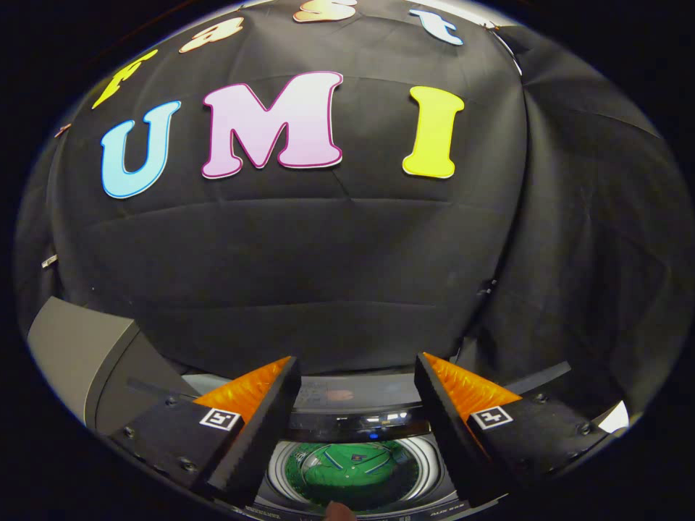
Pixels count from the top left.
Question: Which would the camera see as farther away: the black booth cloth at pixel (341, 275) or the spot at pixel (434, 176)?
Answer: black booth cloth at pixel (341, 275)

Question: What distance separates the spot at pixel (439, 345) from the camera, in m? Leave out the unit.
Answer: 0.902

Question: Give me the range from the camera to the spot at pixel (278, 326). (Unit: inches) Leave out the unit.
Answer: 29.4

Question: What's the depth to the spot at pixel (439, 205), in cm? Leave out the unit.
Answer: 60.9

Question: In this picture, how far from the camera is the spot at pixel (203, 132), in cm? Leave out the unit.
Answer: 43.0

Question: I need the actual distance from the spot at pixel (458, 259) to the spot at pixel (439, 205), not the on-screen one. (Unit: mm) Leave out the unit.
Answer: 219

